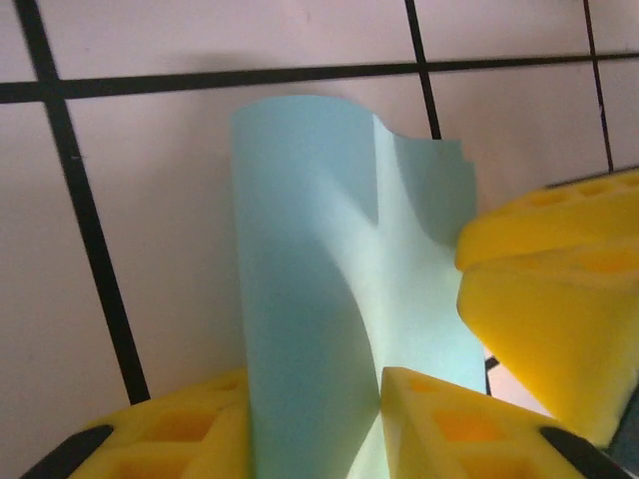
What depth would a depth sensor at the camera report for pixel (419, 311), in cm?
Answer:
Roughly 11.9 cm
Of the two, pixel (489, 440) and pixel (171, 106), which one is farther back?
Answer:
Pixel (171, 106)
What's the range from the camera to pixel (558, 441), in cm?
Answer:
Roughly 6.0 cm
